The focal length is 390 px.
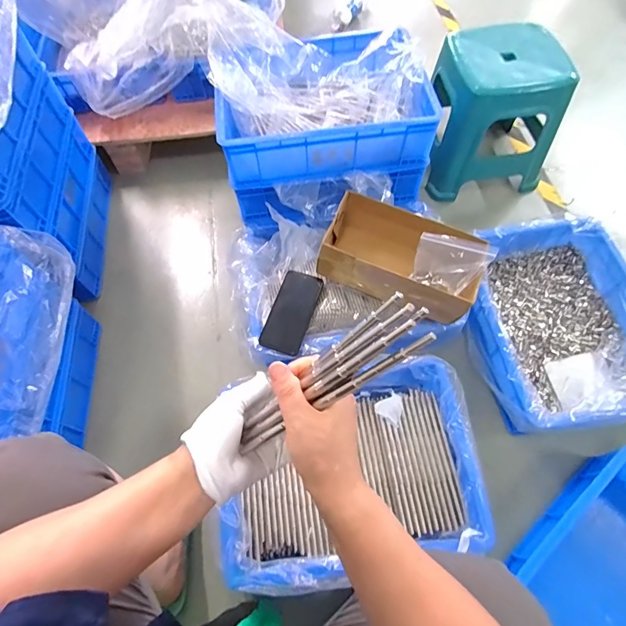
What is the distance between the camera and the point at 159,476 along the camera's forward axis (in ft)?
1.06

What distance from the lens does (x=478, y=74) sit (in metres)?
0.83

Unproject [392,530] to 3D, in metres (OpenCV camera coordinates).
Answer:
(0.056, 0.154, 0.279)

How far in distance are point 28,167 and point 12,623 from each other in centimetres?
76.0

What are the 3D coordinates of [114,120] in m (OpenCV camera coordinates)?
(-0.528, -0.512, 1.048)

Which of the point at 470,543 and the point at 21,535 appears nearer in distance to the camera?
the point at 21,535

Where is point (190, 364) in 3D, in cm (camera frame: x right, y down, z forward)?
(-26.6, 11.1, 85.9)

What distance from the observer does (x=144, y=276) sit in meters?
0.96

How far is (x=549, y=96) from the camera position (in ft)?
2.71

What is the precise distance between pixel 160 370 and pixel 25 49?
68.8 cm

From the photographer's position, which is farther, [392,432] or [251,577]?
[392,432]

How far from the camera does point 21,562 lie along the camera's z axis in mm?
278

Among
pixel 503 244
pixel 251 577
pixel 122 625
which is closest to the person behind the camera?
pixel 122 625

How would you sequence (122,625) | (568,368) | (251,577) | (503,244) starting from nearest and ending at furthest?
(122,625)
(251,577)
(568,368)
(503,244)

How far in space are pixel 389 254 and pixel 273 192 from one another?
26.9 cm

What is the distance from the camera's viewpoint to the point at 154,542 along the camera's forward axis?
30.7 centimetres

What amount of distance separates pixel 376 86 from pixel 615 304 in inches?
25.83

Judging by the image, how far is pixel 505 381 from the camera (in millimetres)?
739

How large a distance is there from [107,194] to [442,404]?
99.4cm

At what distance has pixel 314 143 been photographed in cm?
72.8

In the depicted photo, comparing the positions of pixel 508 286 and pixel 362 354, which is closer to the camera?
pixel 362 354

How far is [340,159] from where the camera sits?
764 millimetres

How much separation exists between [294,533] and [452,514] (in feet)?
0.83
